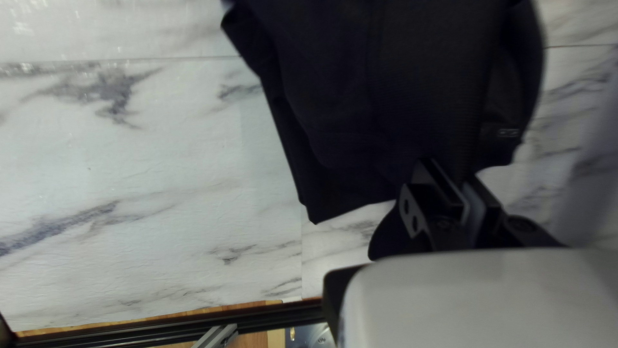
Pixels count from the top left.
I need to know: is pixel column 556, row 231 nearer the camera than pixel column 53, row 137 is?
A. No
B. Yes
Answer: A. No
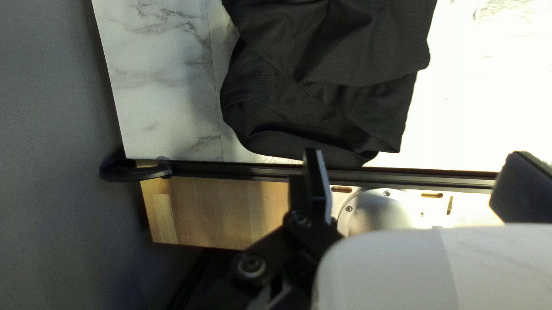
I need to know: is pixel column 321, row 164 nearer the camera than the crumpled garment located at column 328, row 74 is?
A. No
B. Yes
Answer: B. Yes
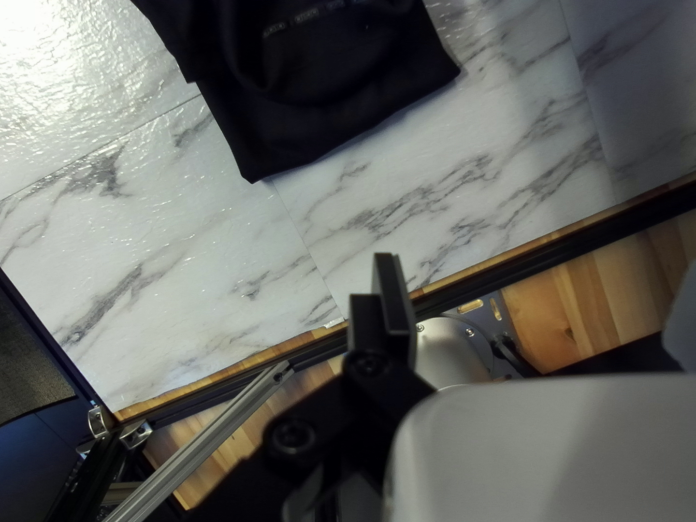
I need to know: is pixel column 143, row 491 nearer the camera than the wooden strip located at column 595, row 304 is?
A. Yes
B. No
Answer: A. Yes
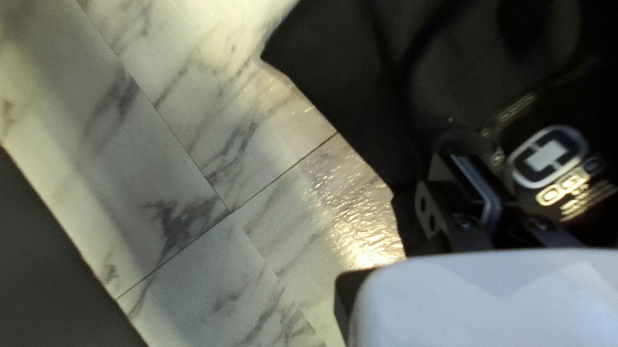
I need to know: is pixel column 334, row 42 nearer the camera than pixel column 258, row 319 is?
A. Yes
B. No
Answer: A. Yes
